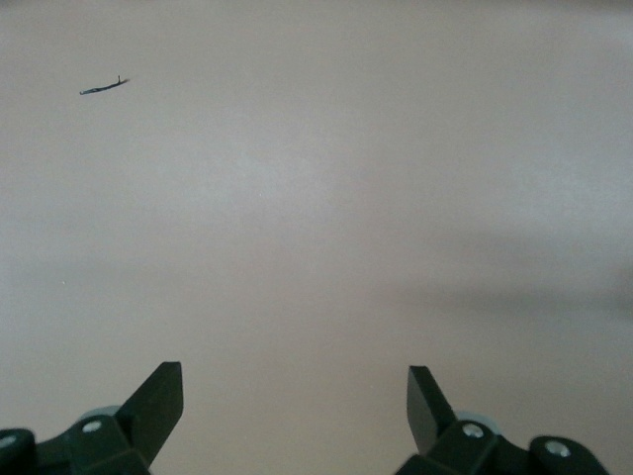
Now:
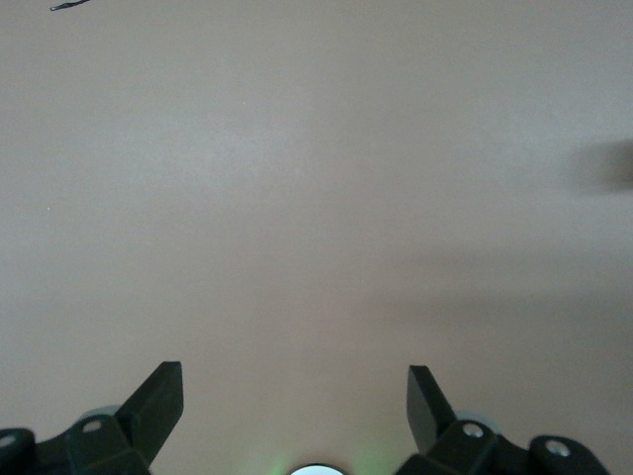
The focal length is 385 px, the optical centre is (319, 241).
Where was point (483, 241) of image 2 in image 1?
[506, 360]
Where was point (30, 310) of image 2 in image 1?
[39, 380]
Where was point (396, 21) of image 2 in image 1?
[425, 122]
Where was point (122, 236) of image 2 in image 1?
[132, 317]
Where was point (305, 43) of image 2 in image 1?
[327, 139]
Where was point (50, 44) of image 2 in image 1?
[79, 127]
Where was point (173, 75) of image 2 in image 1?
[192, 164]
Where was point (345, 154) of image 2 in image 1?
[362, 256]
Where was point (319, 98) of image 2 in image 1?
[339, 197]
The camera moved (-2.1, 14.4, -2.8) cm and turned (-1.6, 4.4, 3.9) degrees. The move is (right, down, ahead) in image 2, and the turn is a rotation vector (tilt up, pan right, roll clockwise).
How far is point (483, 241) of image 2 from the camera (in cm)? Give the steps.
Match in image 1: (506, 360)
Lens distortion: small
Without the rotation = (506, 360) rotated by (1.6, -4.4, -3.9) degrees = (476, 333)
Shift in y = 333 - 241 = 92 px
Pixels from centre = 333 - 241 = 92 px
Depth = (focal length * move down - pixels from centre * move ahead) / shift = (385 * 14.4 - 92 * (-2.8)) / 92 = (5544 - (-257.6)) / 92 = 5801.6 / 92 = 63.1 cm
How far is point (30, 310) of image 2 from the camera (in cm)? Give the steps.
Match in image 1: (39, 380)
Lens distortion: small
Without the rotation = (39, 380) rotated by (1.6, -4.4, -3.9) degrees = (5, 397)
Shift in y = 397 - 310 = 87 px
Pixels from centre = 397 - 241 = 156 px
Depth = (focal length * move down - pixels from centre * move ahead) / shift = (385 * 14.4 - 156 * (-2.8)) / 87 = (5544 - (-436.8)) / 87 = 5980.8 / 87 = 68.7 cm
